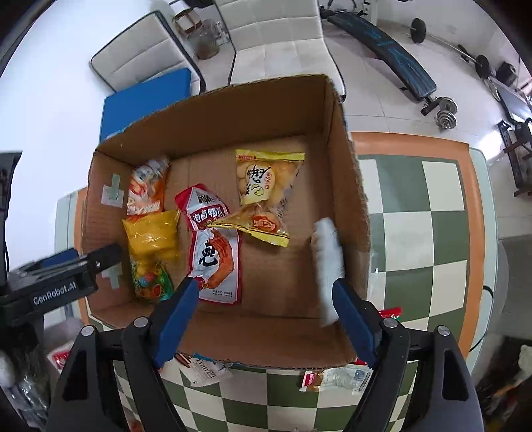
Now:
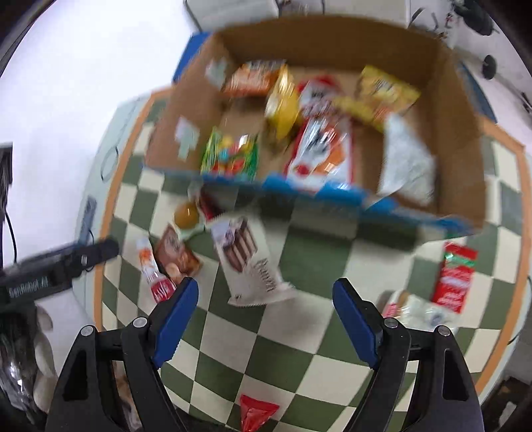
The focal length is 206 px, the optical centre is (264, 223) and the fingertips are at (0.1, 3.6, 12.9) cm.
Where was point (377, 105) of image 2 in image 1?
[252, 207]
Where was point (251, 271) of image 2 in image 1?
[195, 365]
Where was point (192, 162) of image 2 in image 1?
[126, 285]
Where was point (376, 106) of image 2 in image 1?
[251, 209]
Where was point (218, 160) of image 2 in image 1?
[142, 286]
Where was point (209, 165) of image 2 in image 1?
[137, 290]
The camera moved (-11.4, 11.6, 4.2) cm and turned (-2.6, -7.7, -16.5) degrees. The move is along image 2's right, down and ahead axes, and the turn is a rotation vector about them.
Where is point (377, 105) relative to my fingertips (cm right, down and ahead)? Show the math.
In image 1: (252, 207)
Lens distortion: too large to triangulate
Depth by eye ≈ 19.3 cm
Right of the camera ≈ 14.0 cm
Down from the camera ≈ -14.5 cm
From the fingertips = (right, down, depth) − fingertips = (14.0, -14.5, 19.3) − (0.1, 3.6, 12.9) = (13.9, -18.1, 6.4) cm
Would closing now pinch that exact spot? no
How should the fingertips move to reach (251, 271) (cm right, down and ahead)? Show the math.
In image 1: (195, 365)
Lens distortion: too large to triangulate
Depth by eye ≈ 26.9 cm
Right of the camera = (x − centre x) × depth ÷ focal length = (251 − 264) × 26.9 ÷ 206 = -1.7 cm
Down from the camera = (y − centre y) × depth ÷ focal length = (271 − 223) × 26.9 ÷ 206 = 6.3 cm
From the fingertips = (right, down, depth) − fingertips = (-1.7, 6.3, 26.9) − (0.1, 3.6, 12.9) = (-1.8, 2.7, 14.0) cm
Would closing now pinch that exact spot? no
